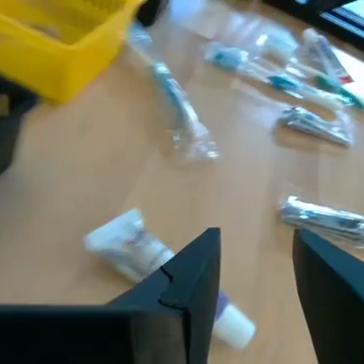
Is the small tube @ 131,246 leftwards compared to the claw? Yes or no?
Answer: Yes.
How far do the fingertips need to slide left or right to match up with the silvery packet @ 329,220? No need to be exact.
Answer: Measured sideways from the fingers, the position of the silvery packet @ 329,220 is 7 cm to the right.
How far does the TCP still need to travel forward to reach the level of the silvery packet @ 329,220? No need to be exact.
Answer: Along the gripper's pointing direction, the silvery packet @ 329,220 lies ahead of the fingertips by 13 cm.
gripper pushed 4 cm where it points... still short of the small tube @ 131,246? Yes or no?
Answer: Yes.
